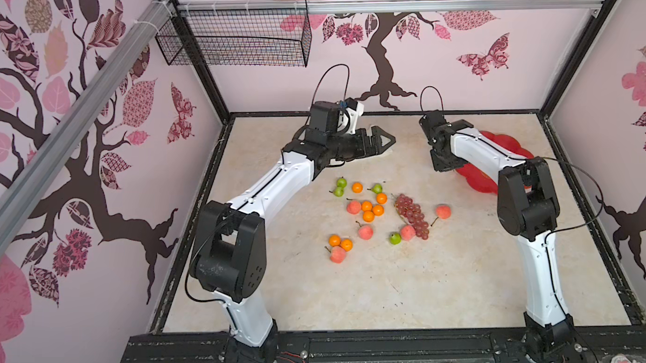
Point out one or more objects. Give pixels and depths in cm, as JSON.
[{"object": "pink fake peach", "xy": [365, 232], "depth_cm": 90.6}, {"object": "pink fake peach", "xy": [442, 211], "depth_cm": 94.5}, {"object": "black wire basket", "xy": [187, 42], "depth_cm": 97.2}, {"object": "pink fake peach", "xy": [337, 255], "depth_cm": 86.7}]
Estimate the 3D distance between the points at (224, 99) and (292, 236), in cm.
59.4
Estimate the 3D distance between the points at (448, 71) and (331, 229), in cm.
65.6
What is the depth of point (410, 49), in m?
1.092
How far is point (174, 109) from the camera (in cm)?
97.9
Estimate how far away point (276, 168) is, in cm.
59.3
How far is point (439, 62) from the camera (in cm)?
113.7
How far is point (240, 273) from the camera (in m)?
0.473
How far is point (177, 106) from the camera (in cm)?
97.9
